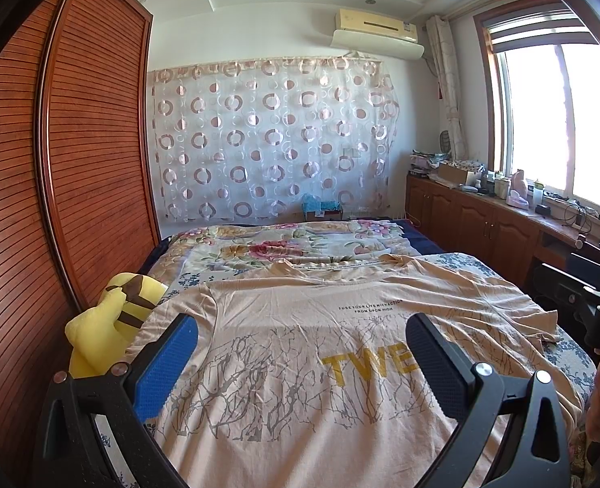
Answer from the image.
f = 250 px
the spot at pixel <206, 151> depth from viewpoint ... 1.90 meters
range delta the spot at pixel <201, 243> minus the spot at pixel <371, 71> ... -0.53 meters
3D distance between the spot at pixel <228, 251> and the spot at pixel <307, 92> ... 1.50 meters
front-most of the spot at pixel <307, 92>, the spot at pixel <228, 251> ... the spot at pixel <228, 251>
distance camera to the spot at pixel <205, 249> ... 1.21 meters
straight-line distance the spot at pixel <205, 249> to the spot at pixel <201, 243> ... 0.07 meters
